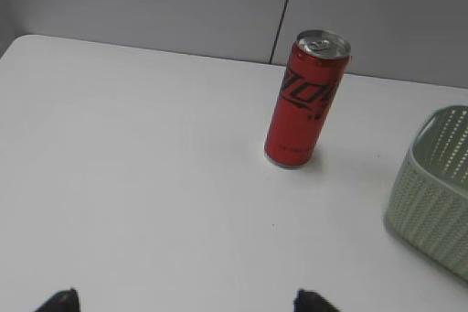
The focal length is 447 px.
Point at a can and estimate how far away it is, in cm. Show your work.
Pixel: (308, 99)
Opposite edges: (276, 164), (329, 32)
Size in pixels = sqrt((329 - 276)^2 + (164 - 32)^2) = 142 px
True size: about 14.9 cm
Distance = focal length * true size / size in pixels = 447 * 14.9 / 142 = 46.9 cm
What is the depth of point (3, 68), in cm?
63.3
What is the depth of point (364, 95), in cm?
63.4
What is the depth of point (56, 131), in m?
0.546
